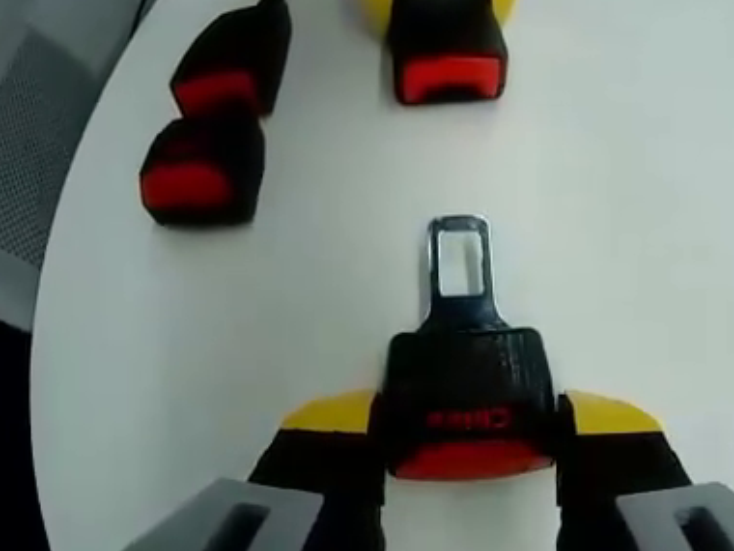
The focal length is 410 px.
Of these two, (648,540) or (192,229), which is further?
(192,229)

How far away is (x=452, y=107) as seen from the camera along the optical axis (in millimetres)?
178

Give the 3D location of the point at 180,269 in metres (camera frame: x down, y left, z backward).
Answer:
(0.000, 0.082, -0.166)

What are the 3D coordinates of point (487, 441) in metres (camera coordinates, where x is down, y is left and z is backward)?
(0.046, -0.030, -0.102)

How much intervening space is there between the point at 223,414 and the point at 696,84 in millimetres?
302

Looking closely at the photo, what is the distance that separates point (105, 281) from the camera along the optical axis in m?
0.170

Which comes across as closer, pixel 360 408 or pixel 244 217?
pixel 360 408

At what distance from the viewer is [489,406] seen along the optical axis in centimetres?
10.6

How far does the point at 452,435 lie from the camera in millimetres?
104

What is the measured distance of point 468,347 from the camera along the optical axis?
0.394ft

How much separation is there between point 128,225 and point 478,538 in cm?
19.9

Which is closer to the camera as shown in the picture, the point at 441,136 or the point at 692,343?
the point at 692,343

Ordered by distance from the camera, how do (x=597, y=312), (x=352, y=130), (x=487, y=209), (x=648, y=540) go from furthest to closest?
1. (x=352, y=130)
2. (x=487, y=209)
3. (x=597, y=312)
4. (x=648, y=540)

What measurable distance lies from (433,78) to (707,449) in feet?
0.635

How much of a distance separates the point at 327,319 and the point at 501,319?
61 mm

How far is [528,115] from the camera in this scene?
17.1 centimetres

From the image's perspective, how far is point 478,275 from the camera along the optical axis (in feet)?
0.460

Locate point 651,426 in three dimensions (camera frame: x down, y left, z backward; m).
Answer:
(0.038, -0.063, -0.074)

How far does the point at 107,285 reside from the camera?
16.9cm

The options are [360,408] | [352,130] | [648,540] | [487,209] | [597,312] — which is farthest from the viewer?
[352,130]

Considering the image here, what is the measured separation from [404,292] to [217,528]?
10.7 cm

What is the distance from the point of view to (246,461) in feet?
0.440

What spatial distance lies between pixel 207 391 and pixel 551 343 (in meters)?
0.128
